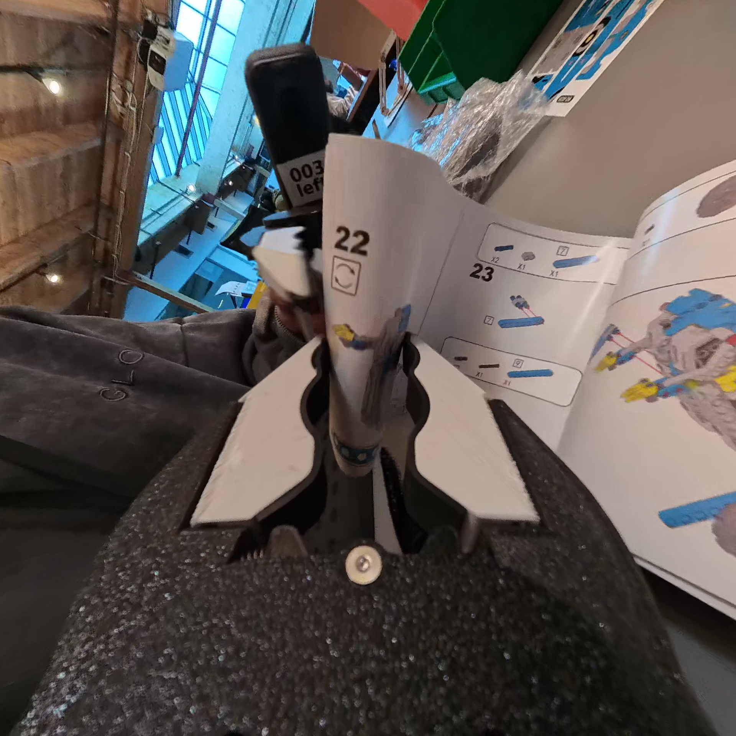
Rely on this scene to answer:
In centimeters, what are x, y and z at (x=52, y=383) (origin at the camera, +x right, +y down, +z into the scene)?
(-30.2, 1.5, 29.5)

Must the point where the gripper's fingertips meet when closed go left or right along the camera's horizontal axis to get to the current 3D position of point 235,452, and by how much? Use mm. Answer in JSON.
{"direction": "left", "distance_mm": 32}

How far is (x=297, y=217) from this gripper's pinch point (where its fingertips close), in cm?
10.1

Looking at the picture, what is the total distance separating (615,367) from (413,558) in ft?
0.357

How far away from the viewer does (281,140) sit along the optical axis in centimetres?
19.9

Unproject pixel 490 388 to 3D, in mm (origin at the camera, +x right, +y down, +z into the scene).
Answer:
(71, 12, 180)

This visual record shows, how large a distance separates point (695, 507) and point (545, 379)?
0.270 ft

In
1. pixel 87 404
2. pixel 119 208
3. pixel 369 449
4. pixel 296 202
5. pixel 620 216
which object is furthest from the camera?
pixel 119 208

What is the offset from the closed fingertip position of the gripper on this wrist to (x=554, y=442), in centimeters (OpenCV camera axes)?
(8.6, 4.9, -1.1)

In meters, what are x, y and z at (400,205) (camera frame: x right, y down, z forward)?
(0.010, -0.050, 0.095)

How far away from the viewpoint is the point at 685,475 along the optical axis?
3.37 inches

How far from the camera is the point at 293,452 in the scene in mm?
76

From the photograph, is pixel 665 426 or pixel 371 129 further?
pixel 371 129

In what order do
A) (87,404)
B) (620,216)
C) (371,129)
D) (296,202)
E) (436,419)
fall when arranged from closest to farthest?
(436,419) → (620,216) → (296,202) → (87,404) → (371,129)

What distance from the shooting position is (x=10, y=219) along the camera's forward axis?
131.89 inches

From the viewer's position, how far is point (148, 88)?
374.9 cm

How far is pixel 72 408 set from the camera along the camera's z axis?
0.946 ft

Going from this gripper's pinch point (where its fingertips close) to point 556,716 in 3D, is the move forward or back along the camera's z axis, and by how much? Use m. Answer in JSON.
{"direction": "back", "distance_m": 0.115}

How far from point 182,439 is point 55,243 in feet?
17.630

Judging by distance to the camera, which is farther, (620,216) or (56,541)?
(56,541)

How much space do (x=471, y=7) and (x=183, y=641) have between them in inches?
19.42

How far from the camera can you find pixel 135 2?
3.353m

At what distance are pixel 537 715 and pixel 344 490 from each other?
22.1 cm

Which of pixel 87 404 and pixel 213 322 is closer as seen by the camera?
pixel 87 404

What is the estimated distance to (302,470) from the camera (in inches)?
2.83

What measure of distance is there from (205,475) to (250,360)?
37.0cm

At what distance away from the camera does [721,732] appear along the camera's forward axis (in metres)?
0.078
